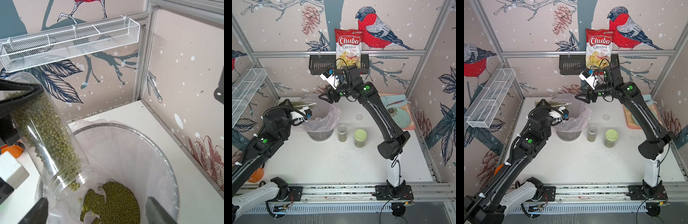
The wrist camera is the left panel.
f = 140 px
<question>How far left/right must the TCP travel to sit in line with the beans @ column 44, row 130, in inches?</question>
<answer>2.6 inches to the left</answer>
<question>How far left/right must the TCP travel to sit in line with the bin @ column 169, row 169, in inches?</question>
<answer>5.0 inches to the right</answer>
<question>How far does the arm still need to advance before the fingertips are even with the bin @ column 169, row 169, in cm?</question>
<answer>approximately 12.5 centimetres</answer>
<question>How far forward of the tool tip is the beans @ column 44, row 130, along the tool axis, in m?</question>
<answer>approximately 0.095 metres</answer>
